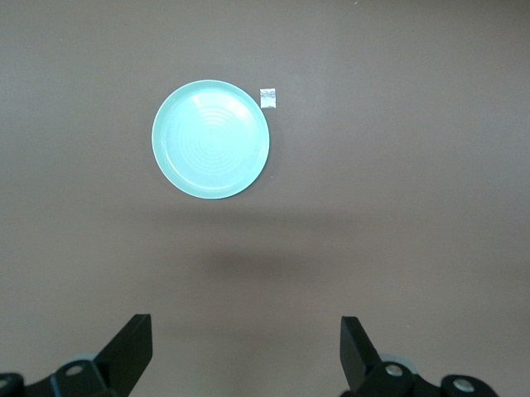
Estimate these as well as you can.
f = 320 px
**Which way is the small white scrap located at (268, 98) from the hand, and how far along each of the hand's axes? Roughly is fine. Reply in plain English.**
Go 1 cm to the right, 20 cm up and 36 cm forward.

